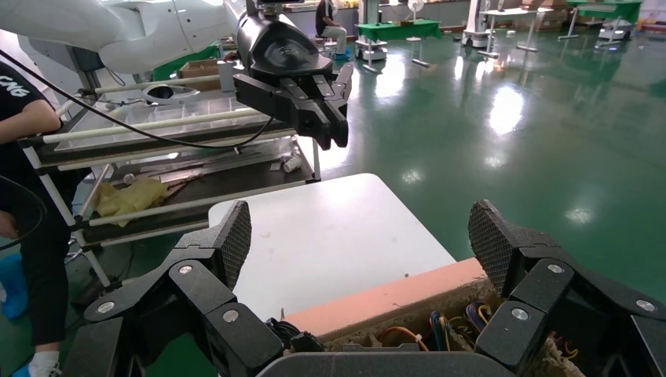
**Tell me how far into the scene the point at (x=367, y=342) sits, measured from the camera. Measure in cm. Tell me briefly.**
Roughly 40 cm.

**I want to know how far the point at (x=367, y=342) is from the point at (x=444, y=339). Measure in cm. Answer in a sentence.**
I get 9 cm.

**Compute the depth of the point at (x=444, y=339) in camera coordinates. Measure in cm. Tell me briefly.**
About 40 cm.

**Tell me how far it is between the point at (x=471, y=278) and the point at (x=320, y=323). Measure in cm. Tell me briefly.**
Approximately 21 cm.

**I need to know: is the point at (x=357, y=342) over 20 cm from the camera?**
Yep.

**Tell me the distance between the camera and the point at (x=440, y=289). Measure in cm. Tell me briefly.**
Approximately 44 cm.

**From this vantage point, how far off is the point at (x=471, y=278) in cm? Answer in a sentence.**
That's 45 cm.

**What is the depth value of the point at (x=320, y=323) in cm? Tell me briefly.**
Maybe 42 cm.

